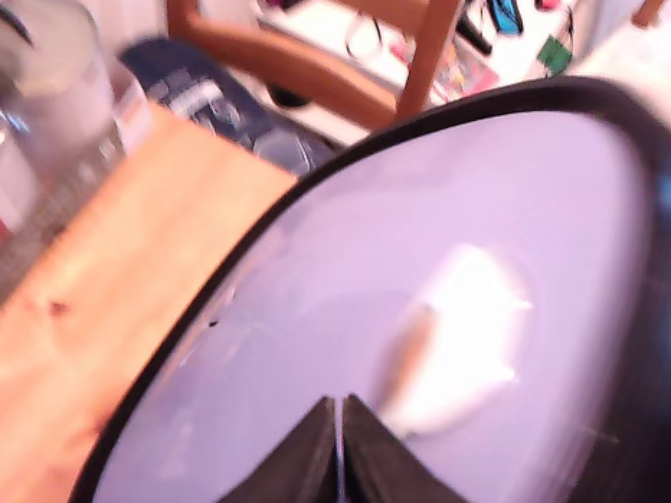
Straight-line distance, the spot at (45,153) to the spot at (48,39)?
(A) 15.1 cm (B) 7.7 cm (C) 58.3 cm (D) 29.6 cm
B
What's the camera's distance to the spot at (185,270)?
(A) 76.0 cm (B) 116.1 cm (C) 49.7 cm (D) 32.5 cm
C
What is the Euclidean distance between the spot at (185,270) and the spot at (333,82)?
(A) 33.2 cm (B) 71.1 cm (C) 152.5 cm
A
